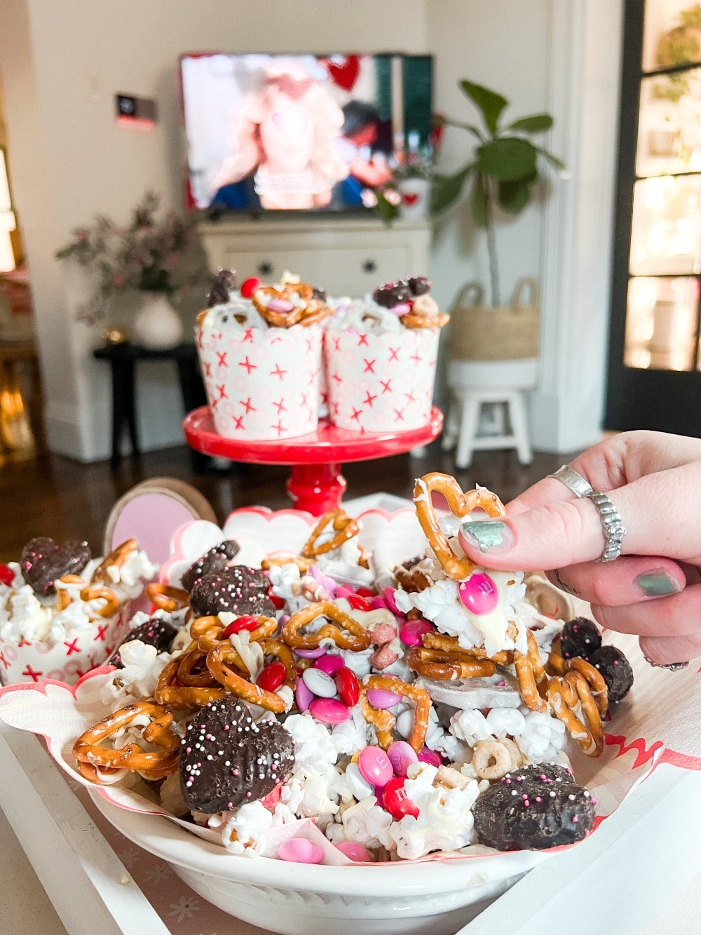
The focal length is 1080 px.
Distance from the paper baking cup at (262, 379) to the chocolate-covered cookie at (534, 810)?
39.0 centimetres

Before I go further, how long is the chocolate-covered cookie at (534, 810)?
4.2 centimetres

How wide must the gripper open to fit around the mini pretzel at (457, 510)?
4.1 centimetres

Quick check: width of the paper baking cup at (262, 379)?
7.6 centimetres

